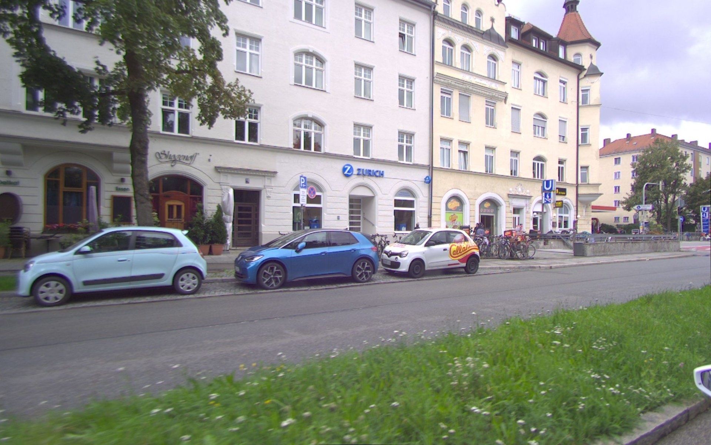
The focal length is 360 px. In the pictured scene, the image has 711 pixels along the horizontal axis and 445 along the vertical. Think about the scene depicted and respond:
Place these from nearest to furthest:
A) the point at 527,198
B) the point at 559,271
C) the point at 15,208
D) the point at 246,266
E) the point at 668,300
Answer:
the point at 668,300 → the point at 246,266 → the point at 559,271 → the point at 15,208 → the point at 527,198

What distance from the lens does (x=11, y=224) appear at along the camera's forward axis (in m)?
14.3

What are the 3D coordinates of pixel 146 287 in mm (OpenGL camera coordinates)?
(-5240, -1494, -9029)

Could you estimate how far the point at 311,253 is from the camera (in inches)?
394

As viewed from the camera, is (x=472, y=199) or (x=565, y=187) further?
(x=565, y=187)

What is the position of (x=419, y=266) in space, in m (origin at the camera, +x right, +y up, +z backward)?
(2.00, -1.32, -12.02)

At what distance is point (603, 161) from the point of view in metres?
76.9

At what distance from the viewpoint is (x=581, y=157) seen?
33.8 metres

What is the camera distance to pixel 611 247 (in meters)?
21.3

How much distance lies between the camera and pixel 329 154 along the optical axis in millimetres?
21149

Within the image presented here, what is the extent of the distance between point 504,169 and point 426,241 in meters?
20.1

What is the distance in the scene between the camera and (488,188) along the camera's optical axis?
28.1 m

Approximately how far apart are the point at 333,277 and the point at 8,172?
44.8ft

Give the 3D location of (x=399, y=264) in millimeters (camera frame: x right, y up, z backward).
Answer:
(1335, -1212, -11768)

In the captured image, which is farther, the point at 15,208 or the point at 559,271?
the point at 15,208

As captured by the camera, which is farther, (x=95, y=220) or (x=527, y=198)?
(x=527, y=198)

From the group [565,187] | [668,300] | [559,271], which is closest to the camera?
[668,300]

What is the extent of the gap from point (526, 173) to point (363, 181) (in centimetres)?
1591

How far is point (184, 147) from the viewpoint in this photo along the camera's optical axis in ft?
57.0

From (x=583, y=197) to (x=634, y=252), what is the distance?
14980mm

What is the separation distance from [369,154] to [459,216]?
28.5ft

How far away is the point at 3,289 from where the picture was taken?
8.34 metres

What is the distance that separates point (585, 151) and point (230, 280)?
114 feet
